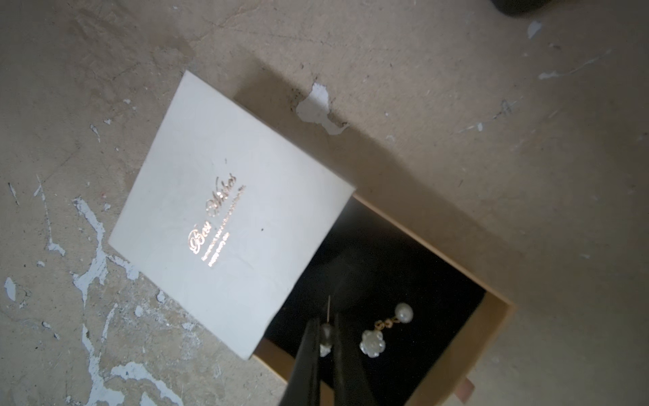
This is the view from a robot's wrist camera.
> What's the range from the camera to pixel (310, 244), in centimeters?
9.8 cm.
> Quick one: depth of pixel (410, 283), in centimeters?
10.7 cm.
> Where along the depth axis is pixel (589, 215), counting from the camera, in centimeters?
11.1 cm.
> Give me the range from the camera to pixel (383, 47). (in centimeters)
12.2 cm.
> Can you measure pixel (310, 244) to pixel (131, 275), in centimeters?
14.5 cm.
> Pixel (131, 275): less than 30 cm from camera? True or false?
True.
